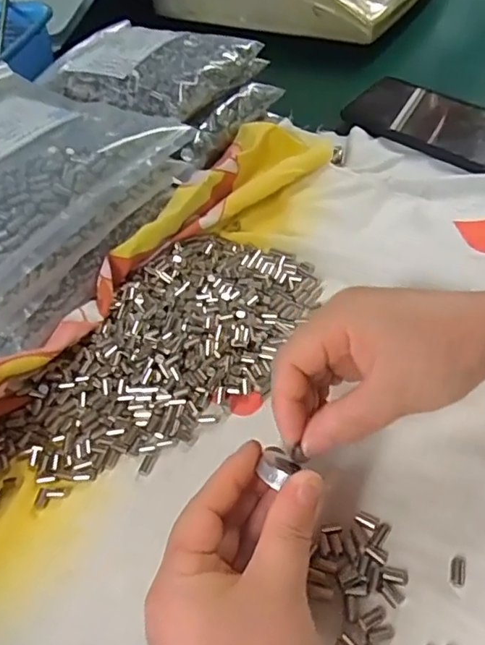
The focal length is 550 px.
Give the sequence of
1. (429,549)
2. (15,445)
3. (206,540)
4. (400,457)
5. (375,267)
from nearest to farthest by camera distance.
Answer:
(206,540) → (429,549) → (400,457) → (15,445) → (375,267)

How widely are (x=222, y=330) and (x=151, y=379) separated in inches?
2.23

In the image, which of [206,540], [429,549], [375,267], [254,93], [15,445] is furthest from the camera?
[254,93]

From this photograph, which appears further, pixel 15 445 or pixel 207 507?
pixel 15 445

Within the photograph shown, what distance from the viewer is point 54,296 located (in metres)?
0.38

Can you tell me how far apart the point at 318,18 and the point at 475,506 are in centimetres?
55.9

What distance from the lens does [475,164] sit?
456mm

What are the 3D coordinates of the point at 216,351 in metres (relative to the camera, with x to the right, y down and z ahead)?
(-0.017, 0.018, 0.362)

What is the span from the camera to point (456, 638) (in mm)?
248

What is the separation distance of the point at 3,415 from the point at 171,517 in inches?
5.20

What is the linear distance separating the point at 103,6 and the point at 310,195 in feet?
1.64

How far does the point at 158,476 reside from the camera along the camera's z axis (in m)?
0.32

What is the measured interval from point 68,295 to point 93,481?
0.13 meters

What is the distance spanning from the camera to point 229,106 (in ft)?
1.59

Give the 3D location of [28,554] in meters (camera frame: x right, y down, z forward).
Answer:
(-0.113, 0.123, 0.302)

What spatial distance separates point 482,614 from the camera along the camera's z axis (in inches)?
9.97

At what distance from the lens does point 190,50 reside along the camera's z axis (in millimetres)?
468

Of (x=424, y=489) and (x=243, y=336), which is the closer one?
(x=424, y=489)

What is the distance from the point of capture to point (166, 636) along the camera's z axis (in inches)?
8.34

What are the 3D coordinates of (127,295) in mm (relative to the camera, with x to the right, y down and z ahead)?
(-84, -20, 400)

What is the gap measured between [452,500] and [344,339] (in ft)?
0.38

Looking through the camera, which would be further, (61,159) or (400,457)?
(61,159)

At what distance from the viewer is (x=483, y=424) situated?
0.31 m
